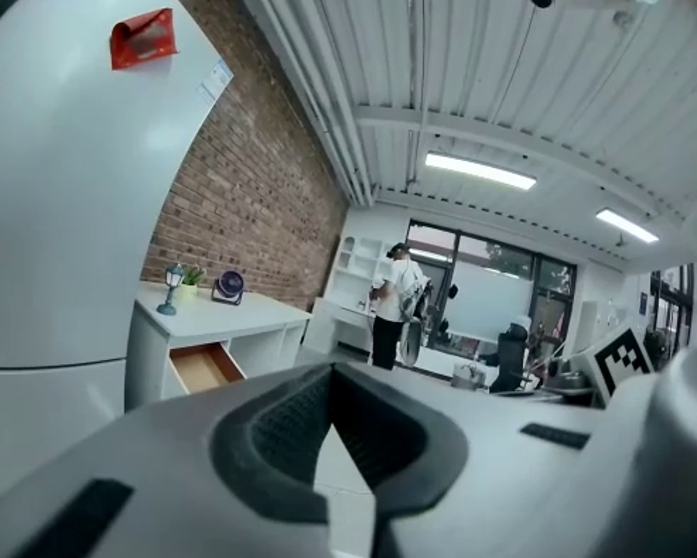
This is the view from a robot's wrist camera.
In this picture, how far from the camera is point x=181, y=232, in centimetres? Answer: 95.7 cm
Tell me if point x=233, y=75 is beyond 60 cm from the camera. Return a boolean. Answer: True
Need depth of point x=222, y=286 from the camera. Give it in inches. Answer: 40.5 in
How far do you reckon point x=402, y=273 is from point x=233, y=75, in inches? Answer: 85.9 in
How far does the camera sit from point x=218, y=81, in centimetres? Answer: 36.2 cm
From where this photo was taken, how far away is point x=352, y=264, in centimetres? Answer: 333.7 cm
